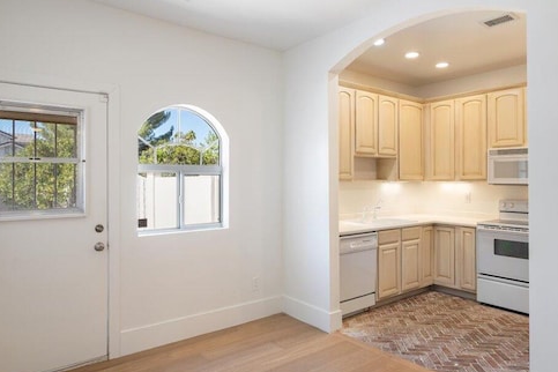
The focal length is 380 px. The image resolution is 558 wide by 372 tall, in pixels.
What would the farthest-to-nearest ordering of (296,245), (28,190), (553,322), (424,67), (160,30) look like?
(424,67)
(296,245)
(160,30)
(28,190)
(553,322)

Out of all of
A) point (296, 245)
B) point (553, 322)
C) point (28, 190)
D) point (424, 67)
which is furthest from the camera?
point (424, 67)

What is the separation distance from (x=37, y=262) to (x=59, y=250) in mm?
161

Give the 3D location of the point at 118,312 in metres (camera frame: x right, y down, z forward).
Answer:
(-1.32, 1.04, 3.11)

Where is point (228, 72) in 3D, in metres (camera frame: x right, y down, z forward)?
(-0.51, -1.15, 3.76)

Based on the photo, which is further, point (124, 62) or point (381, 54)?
point (381, 54)

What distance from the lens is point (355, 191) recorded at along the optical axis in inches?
202

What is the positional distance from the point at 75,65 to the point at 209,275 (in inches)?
85.6

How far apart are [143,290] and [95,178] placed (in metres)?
1.04

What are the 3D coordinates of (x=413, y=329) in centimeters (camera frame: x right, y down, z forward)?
(130, 140, 376)

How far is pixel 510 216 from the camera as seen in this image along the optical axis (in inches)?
185

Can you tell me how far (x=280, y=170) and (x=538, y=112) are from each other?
8.10ft

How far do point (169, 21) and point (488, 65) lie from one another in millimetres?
3907

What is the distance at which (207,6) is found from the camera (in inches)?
120

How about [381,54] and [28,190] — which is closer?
[28,190]

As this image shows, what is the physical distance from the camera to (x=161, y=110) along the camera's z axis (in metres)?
3.38

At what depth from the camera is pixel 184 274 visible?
3498 mm

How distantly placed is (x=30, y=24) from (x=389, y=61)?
12.4ft

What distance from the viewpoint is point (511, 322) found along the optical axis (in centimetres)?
394

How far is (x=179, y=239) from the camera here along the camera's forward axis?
3468 mm

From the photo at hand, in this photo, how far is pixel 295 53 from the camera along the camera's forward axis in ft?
13.2

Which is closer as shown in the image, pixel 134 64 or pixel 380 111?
pixel 134 64

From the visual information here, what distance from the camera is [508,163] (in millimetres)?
4500
